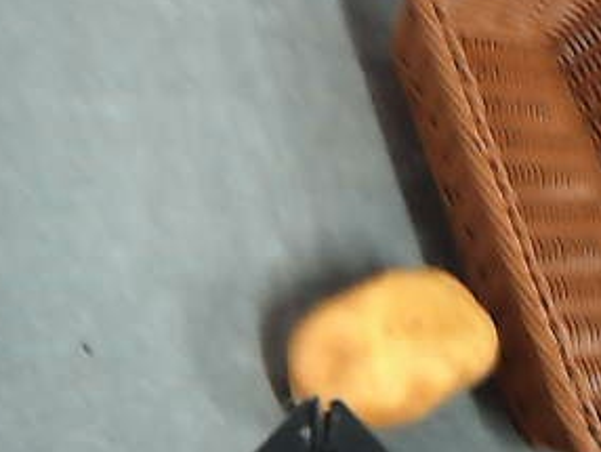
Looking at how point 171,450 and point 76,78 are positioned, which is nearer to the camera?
point 171,450

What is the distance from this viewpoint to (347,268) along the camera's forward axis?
42.5 centimetres

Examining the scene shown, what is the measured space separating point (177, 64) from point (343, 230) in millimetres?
104

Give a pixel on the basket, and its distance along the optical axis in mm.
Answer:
[599,200], 538 mm

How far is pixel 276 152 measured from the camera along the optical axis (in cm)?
43.1

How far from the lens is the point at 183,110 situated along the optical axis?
41.3 centimetres

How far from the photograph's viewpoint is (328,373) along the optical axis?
0.349m

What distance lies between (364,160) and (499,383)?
12.3 cm

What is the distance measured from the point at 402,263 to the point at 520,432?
0.094m

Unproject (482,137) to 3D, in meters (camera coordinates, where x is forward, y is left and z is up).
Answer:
(0.423, -0.081, 0.039)

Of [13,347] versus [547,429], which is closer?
[13,347]

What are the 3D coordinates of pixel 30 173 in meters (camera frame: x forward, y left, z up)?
(0.359, 0.101, 0.020)

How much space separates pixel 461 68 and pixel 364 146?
6.2cm

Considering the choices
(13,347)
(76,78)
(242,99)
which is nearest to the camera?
(13,347)

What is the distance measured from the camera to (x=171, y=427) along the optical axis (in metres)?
0.344

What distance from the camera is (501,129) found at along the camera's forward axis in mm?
515

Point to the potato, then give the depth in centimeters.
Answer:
(394, 345), 34.8 centimeters

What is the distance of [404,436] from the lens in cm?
39.9

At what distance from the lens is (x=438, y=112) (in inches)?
17.83
